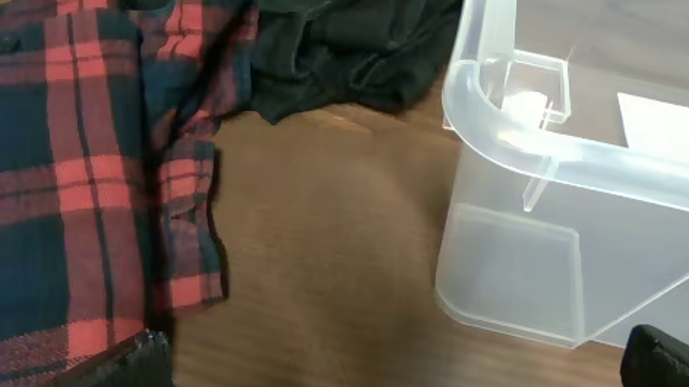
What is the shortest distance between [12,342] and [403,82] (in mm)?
246

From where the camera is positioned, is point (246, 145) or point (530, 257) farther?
point (246, 145)

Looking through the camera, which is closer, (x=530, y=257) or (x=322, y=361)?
(x=530, y=257)

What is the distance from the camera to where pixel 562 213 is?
0.504 ft

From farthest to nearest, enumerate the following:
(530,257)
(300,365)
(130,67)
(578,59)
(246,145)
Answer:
(578,59) → (246,145) → (130,67) → (300,365) → (530,257)

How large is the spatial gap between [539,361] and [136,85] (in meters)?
0.246

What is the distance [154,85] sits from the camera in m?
0.265

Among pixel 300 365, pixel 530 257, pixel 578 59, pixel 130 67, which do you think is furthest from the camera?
pixel 578 59

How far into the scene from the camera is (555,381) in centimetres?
21.3

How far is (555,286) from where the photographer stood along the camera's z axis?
0.622ft

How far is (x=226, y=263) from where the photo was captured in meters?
0.249

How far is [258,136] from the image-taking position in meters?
0.308

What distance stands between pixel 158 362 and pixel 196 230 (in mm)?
154

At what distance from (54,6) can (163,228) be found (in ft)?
0.491

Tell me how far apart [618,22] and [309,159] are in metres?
0.245

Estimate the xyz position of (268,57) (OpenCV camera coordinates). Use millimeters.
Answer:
(-47, -85, 300)

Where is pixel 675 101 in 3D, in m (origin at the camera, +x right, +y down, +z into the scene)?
(0.253, -0.071, 0.339)

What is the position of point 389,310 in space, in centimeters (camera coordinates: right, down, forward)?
(2.3, 5.8, 23.5)

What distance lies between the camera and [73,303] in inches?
7.42

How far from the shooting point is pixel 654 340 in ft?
0.274

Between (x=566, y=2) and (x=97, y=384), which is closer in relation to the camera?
(x=97, y=384)

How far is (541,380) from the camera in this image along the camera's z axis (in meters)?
0.213
